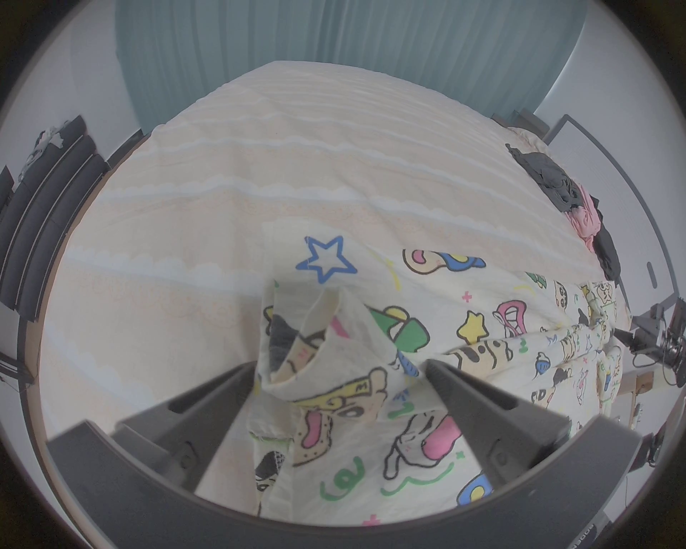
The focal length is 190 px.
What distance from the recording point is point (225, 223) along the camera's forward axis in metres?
0.11

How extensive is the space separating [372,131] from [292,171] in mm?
144

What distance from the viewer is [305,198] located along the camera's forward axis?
13.0cm

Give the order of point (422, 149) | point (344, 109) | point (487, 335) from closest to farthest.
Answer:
point (487, 335) < point (422, 149) < point (344, 109)

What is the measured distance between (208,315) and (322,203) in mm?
103

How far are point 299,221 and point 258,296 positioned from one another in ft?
0.18

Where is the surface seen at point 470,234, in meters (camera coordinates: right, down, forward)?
(0.117, -0.037, 0.146)

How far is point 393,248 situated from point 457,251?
0.06 m

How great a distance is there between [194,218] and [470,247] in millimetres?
218

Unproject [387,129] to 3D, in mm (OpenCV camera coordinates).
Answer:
(64, -204, 215)

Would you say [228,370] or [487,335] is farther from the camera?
[487,335]

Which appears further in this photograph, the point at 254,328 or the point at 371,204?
the point at 371,204

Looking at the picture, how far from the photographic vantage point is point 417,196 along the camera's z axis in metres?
0.15

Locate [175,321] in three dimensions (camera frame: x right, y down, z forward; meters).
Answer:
(-0.091, 0.025, 0.079)

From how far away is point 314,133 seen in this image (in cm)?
17.8

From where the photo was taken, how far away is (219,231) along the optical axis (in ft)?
0.35

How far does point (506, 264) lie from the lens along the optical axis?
14.1cm

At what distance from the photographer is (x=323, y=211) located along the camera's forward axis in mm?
127

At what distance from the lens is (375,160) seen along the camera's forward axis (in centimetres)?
16.8

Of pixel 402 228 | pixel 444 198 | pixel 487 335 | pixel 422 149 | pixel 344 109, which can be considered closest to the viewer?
pixel 487 335

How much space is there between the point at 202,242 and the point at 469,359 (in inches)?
7.02

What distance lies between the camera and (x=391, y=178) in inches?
6.22

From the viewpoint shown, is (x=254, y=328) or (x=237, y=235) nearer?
(x=254, y=328)
